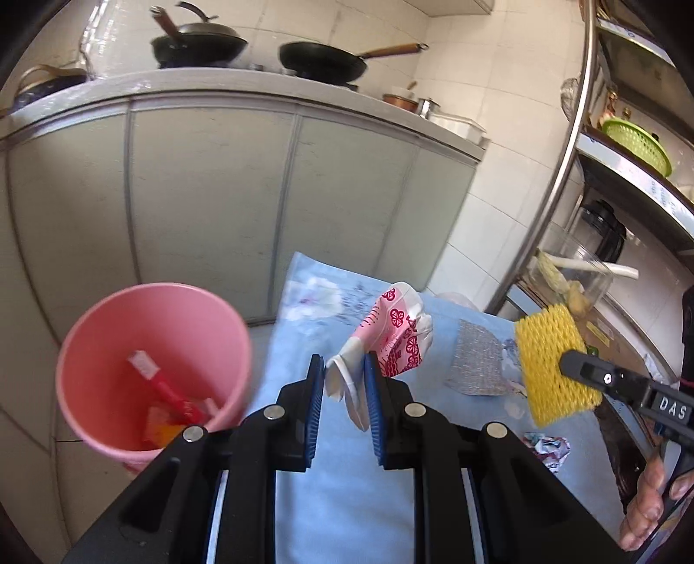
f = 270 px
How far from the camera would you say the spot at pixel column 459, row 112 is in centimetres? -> Around 90.5 cm
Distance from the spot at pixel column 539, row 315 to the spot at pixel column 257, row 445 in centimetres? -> Around 18.5 cm
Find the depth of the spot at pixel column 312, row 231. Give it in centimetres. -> Around 75.6 cm
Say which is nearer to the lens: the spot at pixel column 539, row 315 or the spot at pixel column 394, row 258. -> The spot at pixel column 539, row 315
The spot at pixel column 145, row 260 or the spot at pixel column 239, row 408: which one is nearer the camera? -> The spot at pixel column 239, row 408
